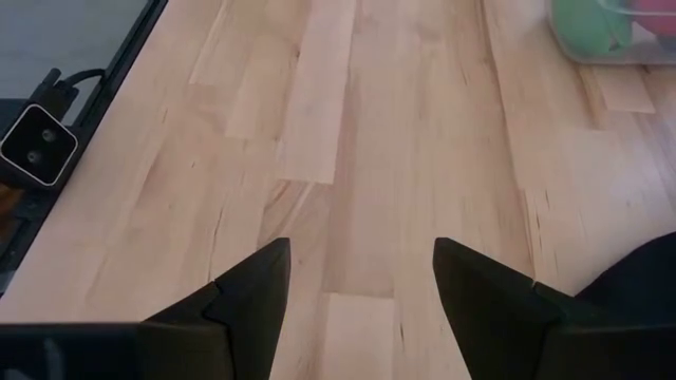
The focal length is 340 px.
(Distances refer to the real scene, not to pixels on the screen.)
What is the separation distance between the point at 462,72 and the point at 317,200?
18.6 cm

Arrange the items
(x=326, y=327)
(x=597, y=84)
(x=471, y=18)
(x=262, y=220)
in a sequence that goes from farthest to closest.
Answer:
(x=471, y=18) → (x=597, y=84) → (x=262, y=220) → (x=326, y=327)

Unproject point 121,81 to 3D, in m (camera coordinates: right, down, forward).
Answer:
(-0.188, -0.098, 0.300)

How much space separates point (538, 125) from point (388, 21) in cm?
17.6

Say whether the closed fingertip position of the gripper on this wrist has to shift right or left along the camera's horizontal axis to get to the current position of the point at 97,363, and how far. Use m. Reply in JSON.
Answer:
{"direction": "left", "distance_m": 0.035}

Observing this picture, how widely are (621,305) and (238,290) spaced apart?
24.8 centimetres

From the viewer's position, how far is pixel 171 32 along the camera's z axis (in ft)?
1.093

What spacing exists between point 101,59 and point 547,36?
43.1cm

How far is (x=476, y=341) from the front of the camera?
0.082m

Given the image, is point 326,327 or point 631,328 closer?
point 631,328

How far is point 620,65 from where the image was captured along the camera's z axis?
323mm

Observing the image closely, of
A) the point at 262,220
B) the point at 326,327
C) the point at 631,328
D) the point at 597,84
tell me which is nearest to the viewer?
the point at 631,328

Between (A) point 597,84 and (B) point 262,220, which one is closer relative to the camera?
(B) point 262,220

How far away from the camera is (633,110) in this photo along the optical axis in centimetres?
29.7

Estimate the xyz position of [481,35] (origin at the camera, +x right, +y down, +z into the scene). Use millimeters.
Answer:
(146, -157, 340)

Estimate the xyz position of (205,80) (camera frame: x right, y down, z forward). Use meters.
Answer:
(-0.114, -0.099, 0.302)

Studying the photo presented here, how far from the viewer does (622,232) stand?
0.793 ft

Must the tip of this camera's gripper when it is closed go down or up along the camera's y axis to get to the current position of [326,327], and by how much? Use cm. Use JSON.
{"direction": "down", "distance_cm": 6.3}

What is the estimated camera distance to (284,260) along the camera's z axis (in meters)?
0.092

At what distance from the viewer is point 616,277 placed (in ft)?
0.722

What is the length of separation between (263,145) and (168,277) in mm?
116

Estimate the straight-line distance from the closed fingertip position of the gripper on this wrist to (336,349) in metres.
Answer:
0.119

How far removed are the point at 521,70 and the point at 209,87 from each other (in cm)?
28.4

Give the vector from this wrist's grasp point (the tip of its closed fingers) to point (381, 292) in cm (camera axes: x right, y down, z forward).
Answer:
(1.9, 4.5, 10.9)

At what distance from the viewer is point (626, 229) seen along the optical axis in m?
0.243

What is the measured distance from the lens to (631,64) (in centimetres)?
32.4

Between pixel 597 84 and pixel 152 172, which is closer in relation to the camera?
pixel 152 172
